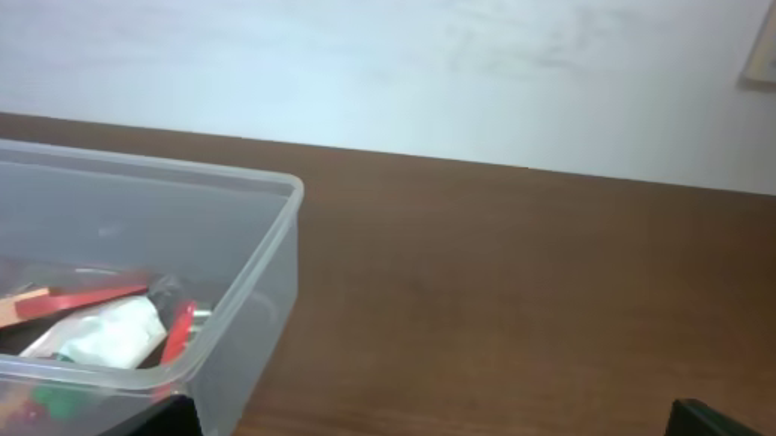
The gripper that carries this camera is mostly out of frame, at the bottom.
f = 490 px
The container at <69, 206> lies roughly 382 millimetres from the fingertips.
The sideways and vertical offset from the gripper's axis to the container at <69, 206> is 271 millimetres to the left and 53 millimetres down.
